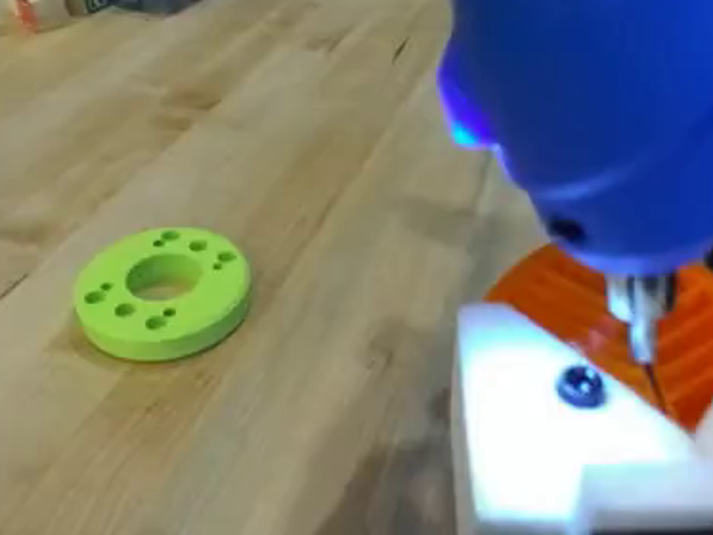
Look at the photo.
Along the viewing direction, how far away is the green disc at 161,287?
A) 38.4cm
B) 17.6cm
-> A)
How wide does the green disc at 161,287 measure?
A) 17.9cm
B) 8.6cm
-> B)
